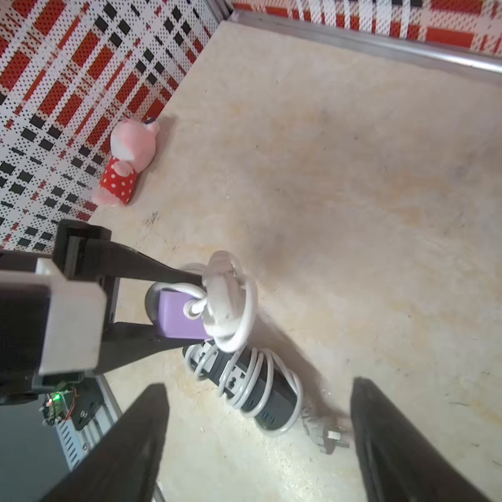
The side of the gripper that the purple strip at (177, 318) is on is the left.
Along the tool axis, the purple strip at (177, 318) sits beyond the tool tip by 3.9in.
